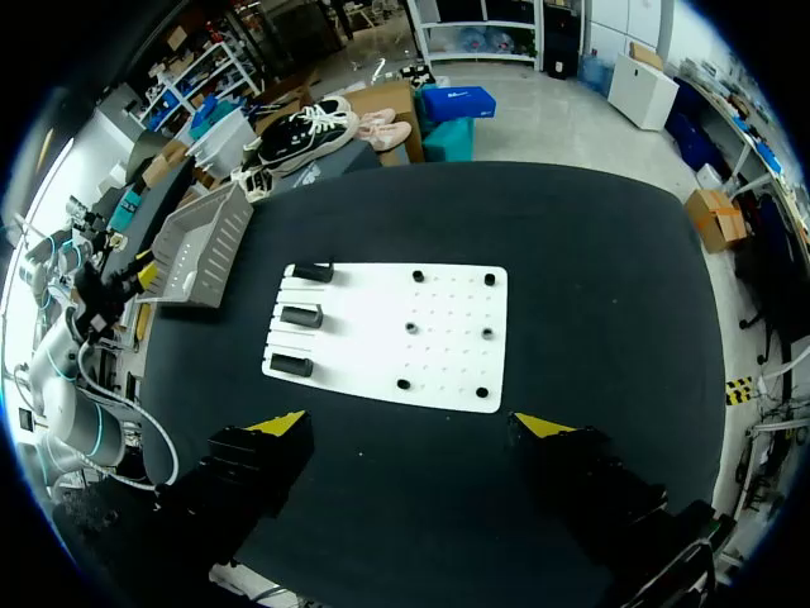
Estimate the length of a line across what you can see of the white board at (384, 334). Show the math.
Physical span ≈ 15.7 cm
Opposite edges: (380, 399), (390, 264)
Span in pixels = √((390 - 380)² + (399 - 264)²) = 135 px
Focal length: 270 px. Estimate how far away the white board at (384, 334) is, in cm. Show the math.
Distance from the camera = focal length · physical span / span in pixels = 270 · 15.7 / 135 = 31.4 cm
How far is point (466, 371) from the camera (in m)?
0.264
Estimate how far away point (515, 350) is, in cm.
26.6
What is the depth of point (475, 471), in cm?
23.8
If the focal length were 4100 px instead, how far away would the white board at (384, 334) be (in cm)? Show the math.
Distance from the camera = focal length · physical span / span in pixels = 4100 · 15.7 / 135 = 476.8 cm
